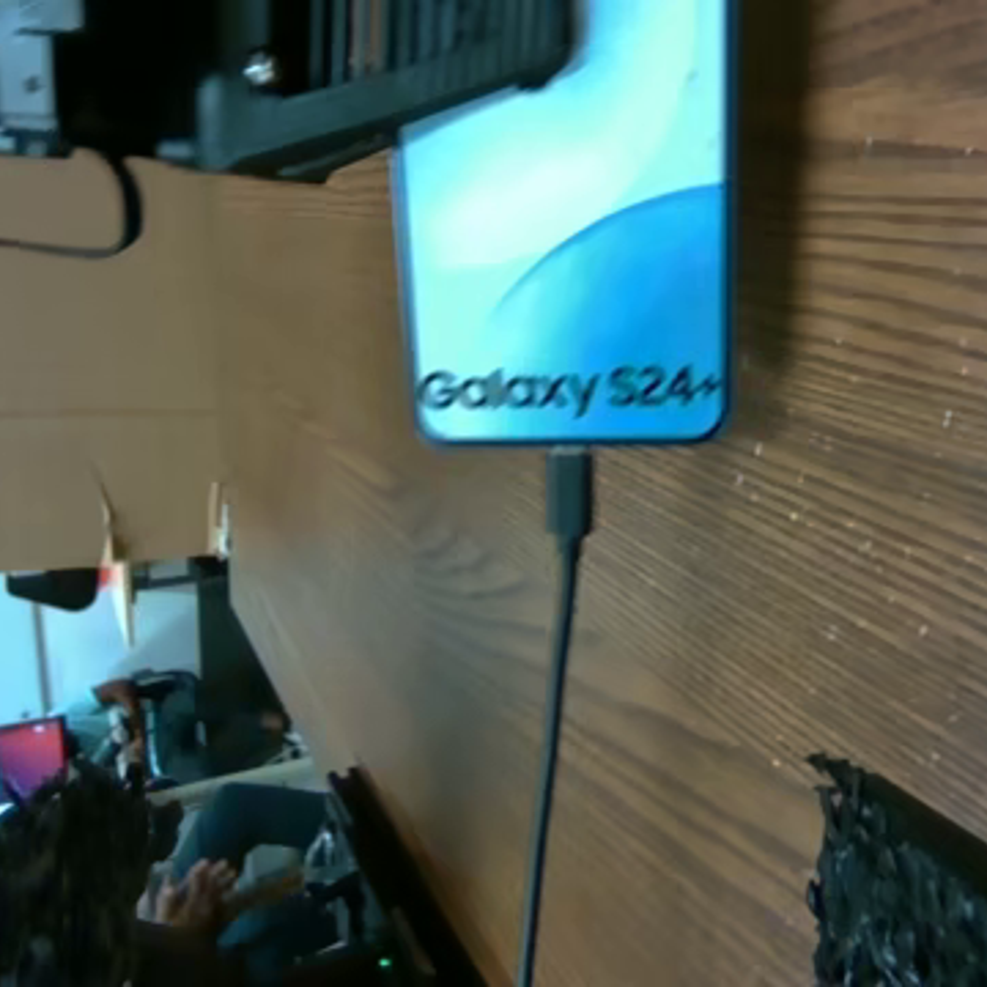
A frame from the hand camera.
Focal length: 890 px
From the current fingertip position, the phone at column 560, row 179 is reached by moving 1 centimeter to the right, 5 centimeters up and 14 centimeters forward.
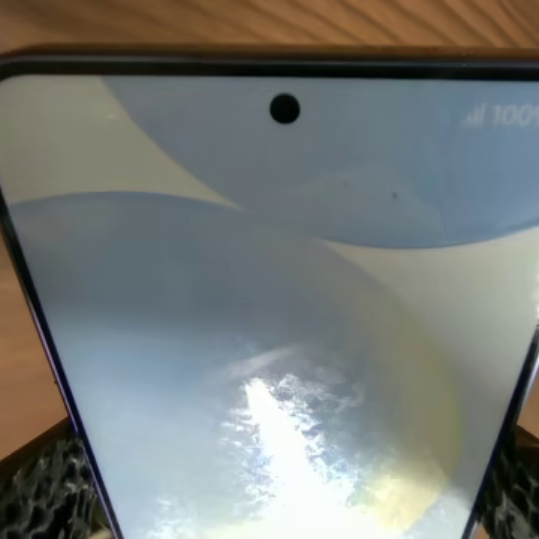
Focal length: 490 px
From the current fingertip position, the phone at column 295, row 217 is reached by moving 0 centimeters to the right, 5 centimeters up and 1 centimeter back.
